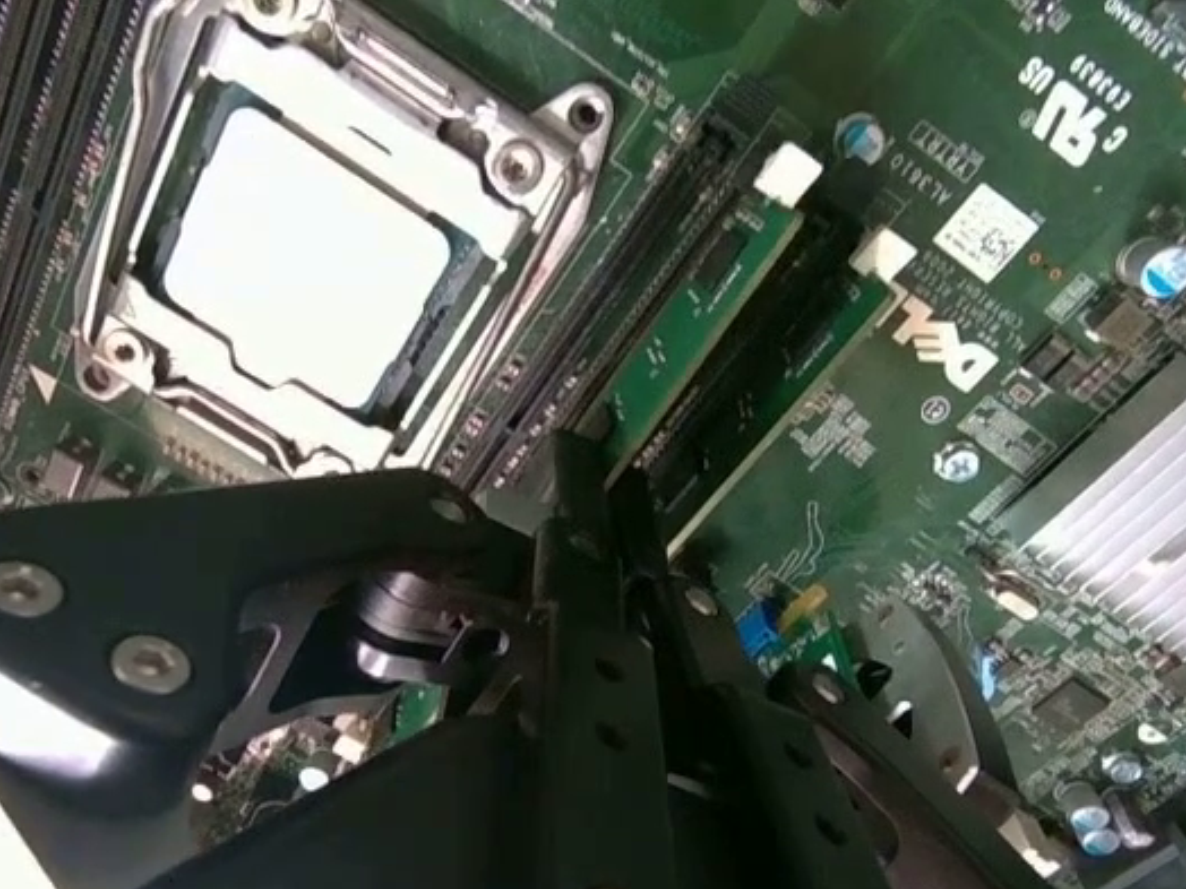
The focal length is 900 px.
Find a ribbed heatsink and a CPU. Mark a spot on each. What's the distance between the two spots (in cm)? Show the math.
Ribbed heatsink: pixel (1159, 503), depth ≈ 15.8 cm
CPU: pixel (311, 254), depth ≈ 15.8 cm
Gap across the image ≈ 15.7 cm
Depth gap = 15.8 - 15.8 = 0.0 cm
Straight-line distance = sqrt(gap across the image^2 + depth gap^2) = sqrt(15.7^2 + 0.0^2) = 15.7 cm
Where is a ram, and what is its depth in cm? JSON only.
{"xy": [718, 324], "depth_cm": 14.3}
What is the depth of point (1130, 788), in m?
0.20
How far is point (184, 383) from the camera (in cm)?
17.6
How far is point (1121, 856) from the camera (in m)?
0.20
